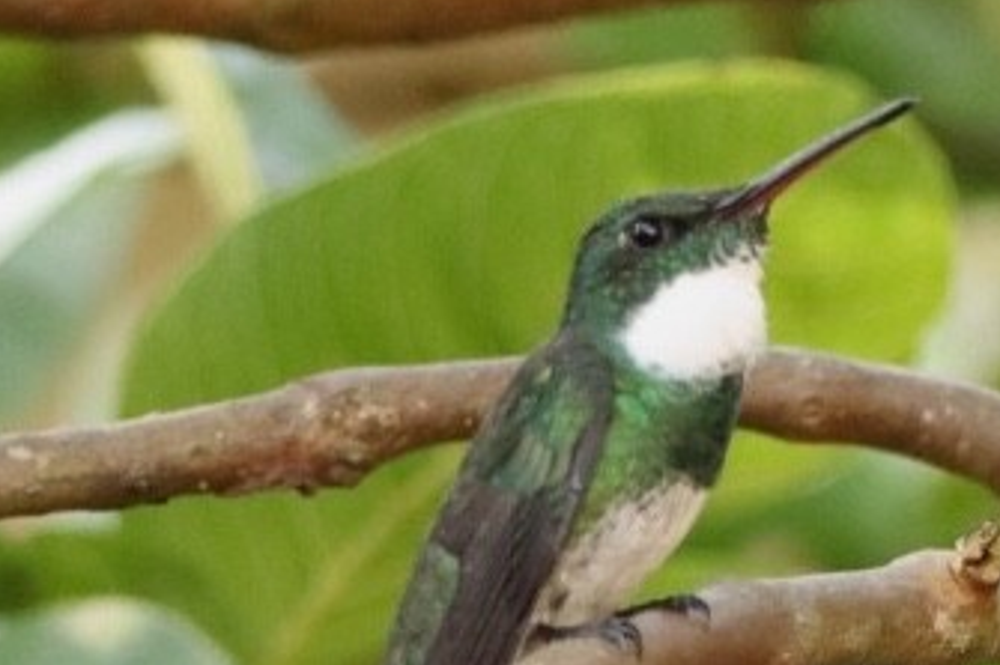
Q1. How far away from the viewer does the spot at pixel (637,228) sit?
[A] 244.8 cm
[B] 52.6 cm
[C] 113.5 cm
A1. B

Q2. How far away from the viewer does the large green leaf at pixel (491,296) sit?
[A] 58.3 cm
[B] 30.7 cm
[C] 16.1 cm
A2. A

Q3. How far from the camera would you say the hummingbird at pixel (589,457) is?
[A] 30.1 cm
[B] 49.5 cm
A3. B

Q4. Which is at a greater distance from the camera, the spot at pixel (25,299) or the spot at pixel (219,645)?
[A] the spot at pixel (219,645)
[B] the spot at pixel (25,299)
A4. B

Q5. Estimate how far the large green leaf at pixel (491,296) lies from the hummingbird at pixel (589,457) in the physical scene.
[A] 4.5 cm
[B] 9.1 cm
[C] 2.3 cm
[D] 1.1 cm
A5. B

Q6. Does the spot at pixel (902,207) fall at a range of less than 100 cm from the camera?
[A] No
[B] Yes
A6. B

